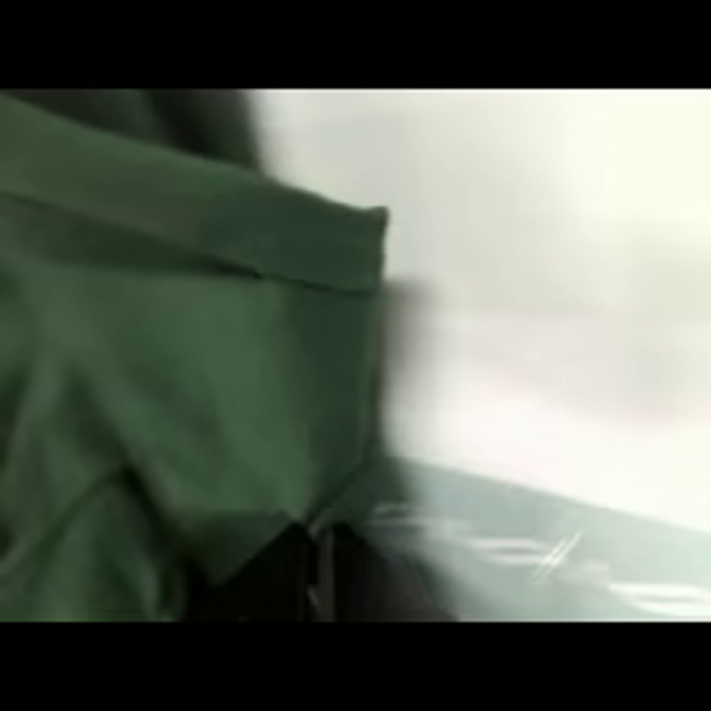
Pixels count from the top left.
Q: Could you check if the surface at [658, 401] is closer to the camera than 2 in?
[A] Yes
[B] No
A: [B] No
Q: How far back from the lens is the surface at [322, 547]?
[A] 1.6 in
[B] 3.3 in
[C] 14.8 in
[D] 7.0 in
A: [D] 7.0 in
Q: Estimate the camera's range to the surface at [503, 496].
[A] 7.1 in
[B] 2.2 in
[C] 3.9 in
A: [A] 7.1 in
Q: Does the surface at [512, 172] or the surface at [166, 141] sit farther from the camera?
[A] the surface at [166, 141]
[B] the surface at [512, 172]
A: [A] the surface at [166, 141]
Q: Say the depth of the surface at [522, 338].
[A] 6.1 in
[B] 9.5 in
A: [A] 6.1 in
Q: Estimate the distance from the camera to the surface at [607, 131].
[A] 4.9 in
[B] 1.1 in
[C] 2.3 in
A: [A] 4.9 in
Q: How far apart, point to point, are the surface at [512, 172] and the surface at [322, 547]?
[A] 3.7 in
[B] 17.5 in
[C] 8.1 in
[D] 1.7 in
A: [A] 3.7 in
